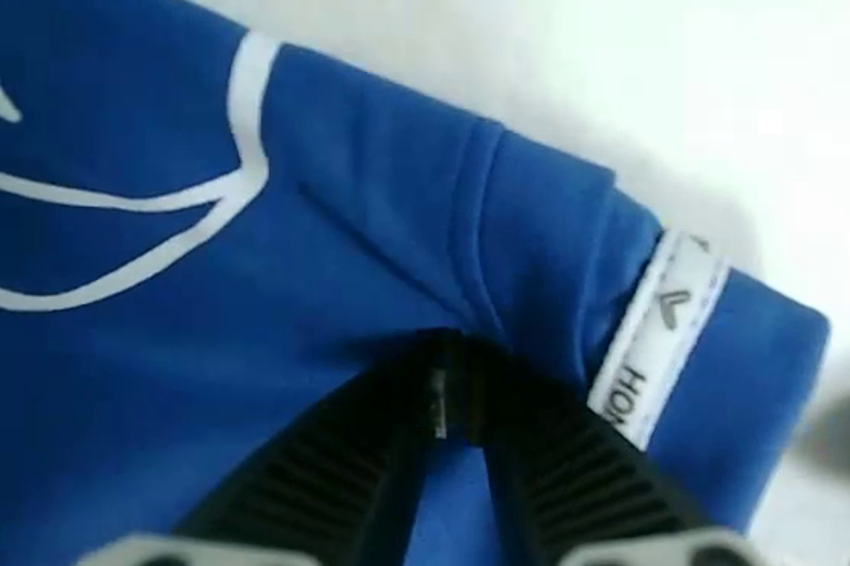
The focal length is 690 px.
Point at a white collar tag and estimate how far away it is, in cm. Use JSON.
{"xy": [650, 331], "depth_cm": 11.1}
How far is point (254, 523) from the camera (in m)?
0.084
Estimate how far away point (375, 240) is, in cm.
11.0
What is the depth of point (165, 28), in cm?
9.9
